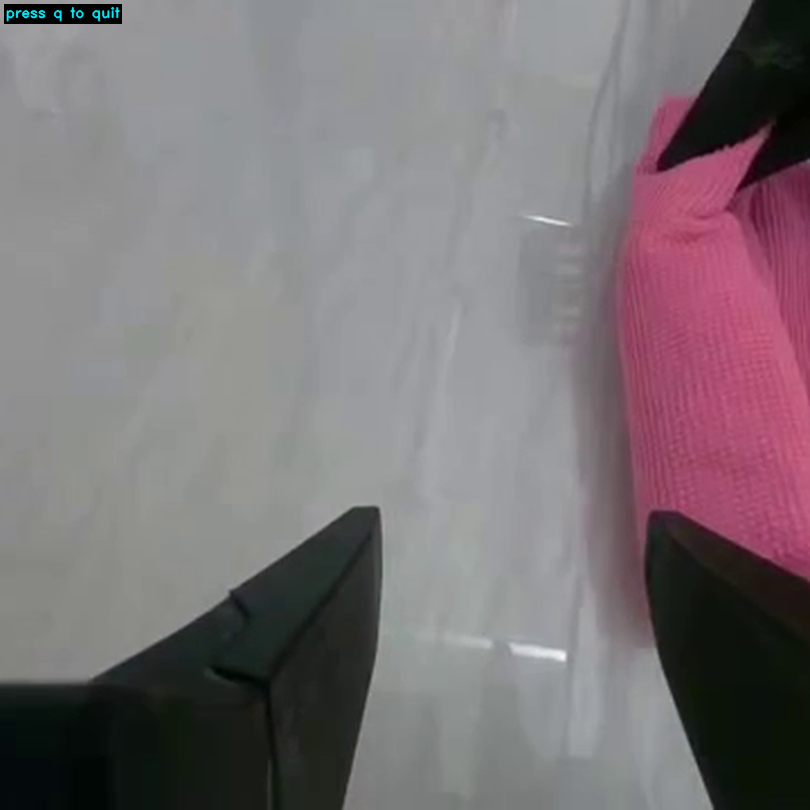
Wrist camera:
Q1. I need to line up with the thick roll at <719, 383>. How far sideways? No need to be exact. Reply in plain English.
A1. Close to 5 cm to the right.

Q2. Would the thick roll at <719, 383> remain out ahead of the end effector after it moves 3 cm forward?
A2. yes

